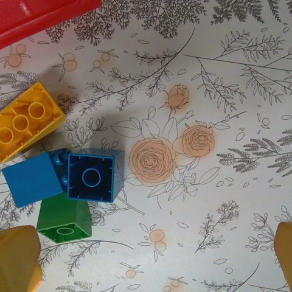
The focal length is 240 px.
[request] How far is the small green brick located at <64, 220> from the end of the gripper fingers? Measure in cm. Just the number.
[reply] 10.9
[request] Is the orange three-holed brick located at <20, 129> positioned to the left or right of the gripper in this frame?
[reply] left
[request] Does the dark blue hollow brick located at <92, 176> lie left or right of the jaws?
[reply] left
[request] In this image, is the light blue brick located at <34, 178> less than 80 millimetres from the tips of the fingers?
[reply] no
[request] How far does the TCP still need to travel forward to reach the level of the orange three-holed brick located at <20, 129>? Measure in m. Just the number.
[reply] 0.102
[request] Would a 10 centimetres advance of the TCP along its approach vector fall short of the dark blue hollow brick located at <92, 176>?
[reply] no
